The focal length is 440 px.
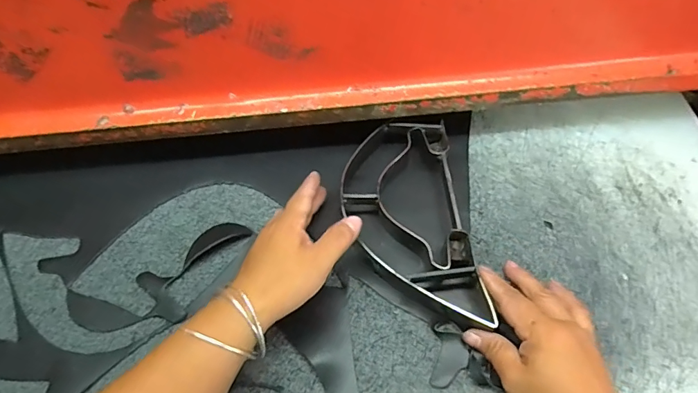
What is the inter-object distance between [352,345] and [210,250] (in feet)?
0.554

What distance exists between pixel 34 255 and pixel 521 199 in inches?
19.51

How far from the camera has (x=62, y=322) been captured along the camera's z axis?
0.406 metres

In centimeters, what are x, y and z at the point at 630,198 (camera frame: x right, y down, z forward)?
(28.6, 0.2, 44.7)

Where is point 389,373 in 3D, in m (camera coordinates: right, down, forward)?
(0.034, 0.150, 0.372)

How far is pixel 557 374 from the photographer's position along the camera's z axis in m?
0.307

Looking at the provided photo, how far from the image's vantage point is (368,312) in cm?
40.0

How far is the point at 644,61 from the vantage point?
44.5cm

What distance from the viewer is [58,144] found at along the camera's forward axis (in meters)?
0.446

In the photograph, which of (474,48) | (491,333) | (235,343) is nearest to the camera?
(235,343)

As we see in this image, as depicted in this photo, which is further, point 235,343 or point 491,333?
point 491,333

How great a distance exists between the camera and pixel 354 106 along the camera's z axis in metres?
0.447

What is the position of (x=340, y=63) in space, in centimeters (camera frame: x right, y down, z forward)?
(-0.8, -12.9, 42.4)

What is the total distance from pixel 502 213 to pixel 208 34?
327mm

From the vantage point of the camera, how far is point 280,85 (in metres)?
0.441

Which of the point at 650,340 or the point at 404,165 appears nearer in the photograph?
the point at 650,340

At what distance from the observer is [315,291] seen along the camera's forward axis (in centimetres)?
35.5

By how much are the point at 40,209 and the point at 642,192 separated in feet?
2.080

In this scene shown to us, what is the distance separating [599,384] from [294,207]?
26.6cm

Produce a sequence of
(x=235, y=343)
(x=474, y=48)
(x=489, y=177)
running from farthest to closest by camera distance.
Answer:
(x=489, y=177) > (x=474, y=48) > (x=235, y=343)

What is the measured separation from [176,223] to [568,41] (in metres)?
0.431

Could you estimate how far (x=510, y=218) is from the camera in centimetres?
44.2

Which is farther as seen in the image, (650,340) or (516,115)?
(516,115)
